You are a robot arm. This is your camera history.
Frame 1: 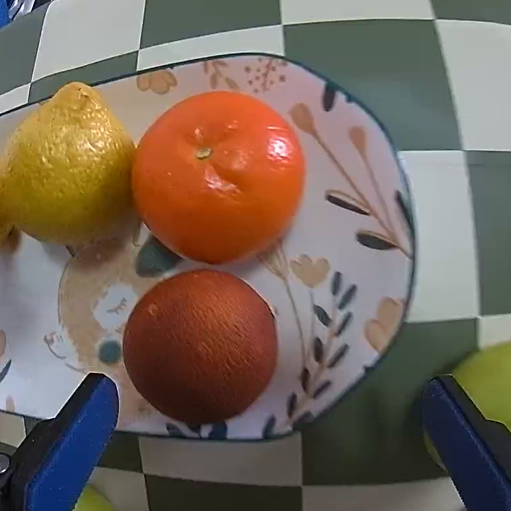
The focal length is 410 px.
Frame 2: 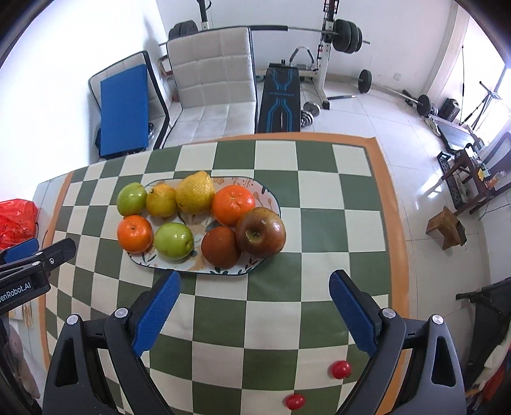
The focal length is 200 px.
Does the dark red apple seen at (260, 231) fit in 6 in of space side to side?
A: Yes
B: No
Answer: A
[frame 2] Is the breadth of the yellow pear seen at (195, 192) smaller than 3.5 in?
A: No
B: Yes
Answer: B
